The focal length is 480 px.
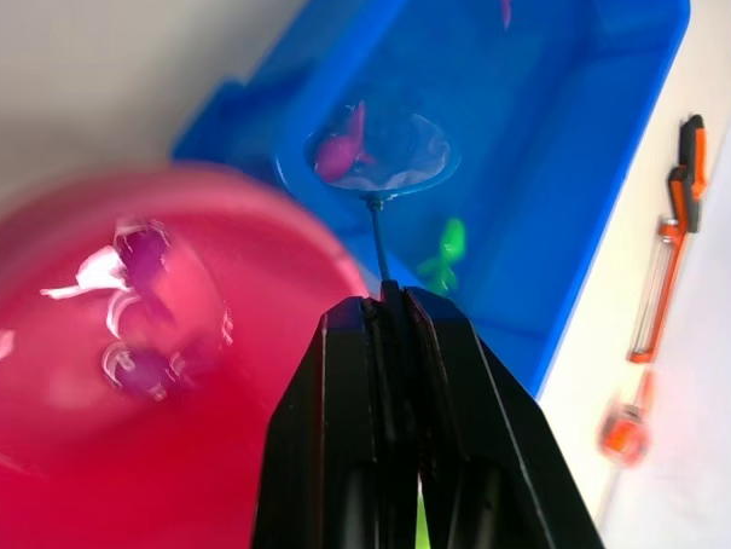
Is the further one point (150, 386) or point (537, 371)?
point (537, 371)

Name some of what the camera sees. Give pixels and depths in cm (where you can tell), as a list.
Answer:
- net [378,155]
- pink fish [338,152]: 18.7 cm

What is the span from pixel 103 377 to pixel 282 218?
85 millimetres

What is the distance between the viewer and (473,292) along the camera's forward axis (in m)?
0.264

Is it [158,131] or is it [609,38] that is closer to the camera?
[158,131]

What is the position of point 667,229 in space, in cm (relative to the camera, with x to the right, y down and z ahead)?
(33.1, -5.0, 51.7)

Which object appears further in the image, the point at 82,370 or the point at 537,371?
the point at 537,371

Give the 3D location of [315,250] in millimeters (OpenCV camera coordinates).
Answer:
(-13, -6, 125)

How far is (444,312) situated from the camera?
76 mm

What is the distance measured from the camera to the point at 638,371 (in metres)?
0.527

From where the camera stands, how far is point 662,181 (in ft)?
1.653

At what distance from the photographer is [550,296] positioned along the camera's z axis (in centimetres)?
24.2

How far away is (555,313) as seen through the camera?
23.6 centimetres

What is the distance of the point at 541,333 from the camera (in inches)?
9.21

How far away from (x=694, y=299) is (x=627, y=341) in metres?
0.124

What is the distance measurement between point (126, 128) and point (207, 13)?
5.2 centimetres

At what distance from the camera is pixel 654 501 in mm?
512

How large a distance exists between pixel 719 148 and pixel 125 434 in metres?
0.690
